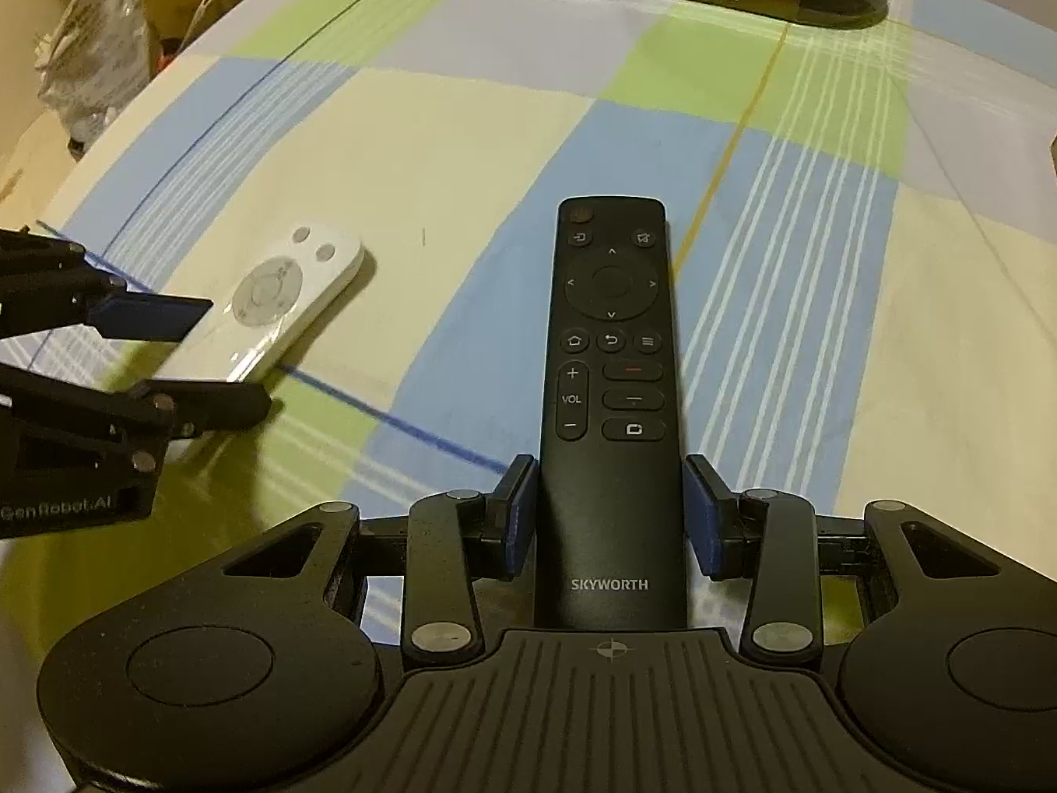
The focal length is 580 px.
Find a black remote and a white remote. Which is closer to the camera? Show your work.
Black remote: pixel (610, 569), depth ≈ 12.4 cm
White remote: pixel (238, 341), depth ≈ 17.9 cm
Comparison: 12.4 < 17.9
Closer: black remote
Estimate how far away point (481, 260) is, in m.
0.211
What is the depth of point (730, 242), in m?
0.213
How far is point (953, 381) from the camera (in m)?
0.181
